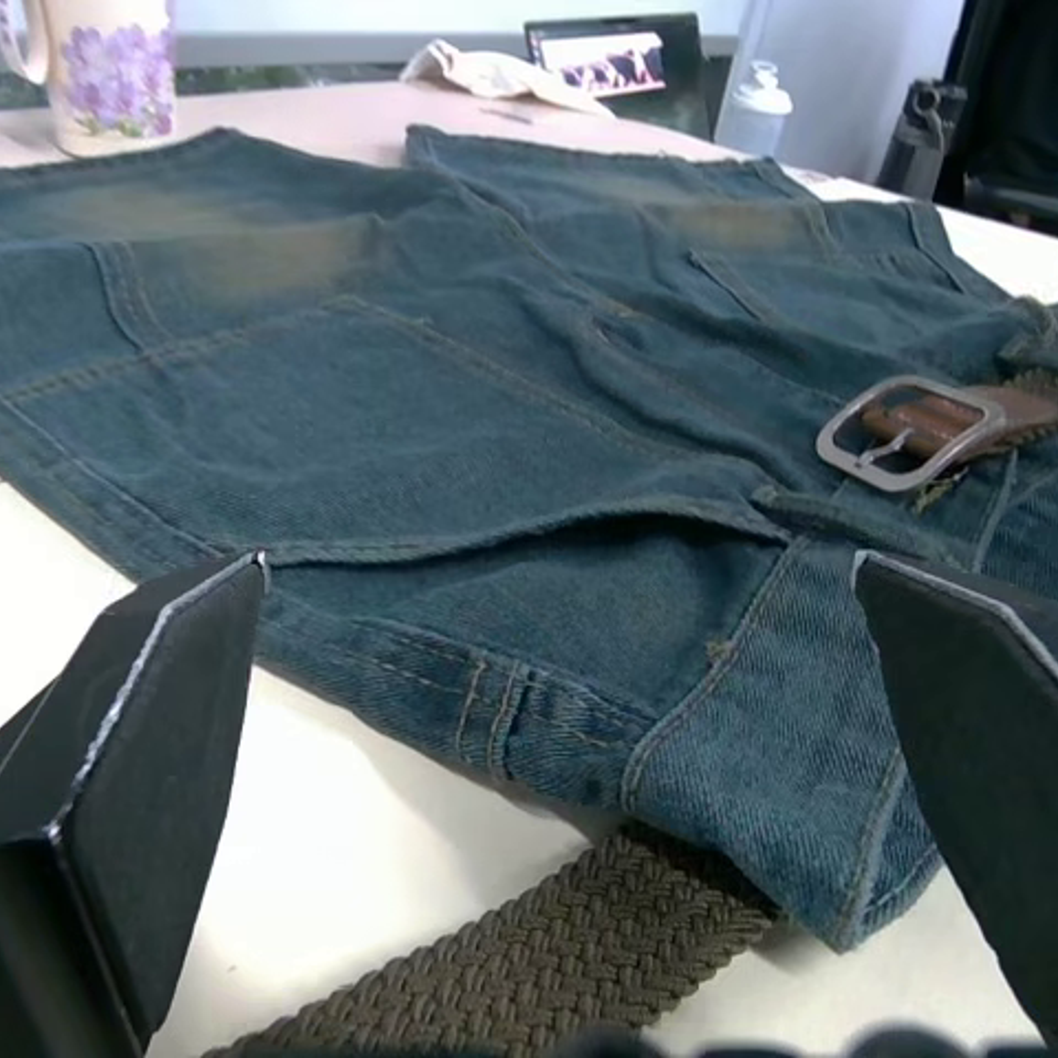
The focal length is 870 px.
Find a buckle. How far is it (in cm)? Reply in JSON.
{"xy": [990, 428], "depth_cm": 25.8}
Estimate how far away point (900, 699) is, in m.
0.094
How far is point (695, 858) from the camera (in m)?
0.154
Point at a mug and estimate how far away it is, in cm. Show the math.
Location: (104, 54)
Edge pixels: (25, 78), (173, 78)
Size in the image = 173 - 25 = 148 px
Physical size ≈ 7.1 cm
Depth = focal length · physical size / size in the image = 870 · 7.1 / 148 = 41.7 cm
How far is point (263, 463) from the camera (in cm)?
24.1
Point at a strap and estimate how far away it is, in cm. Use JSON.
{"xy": [605, 946], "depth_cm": 14.1}
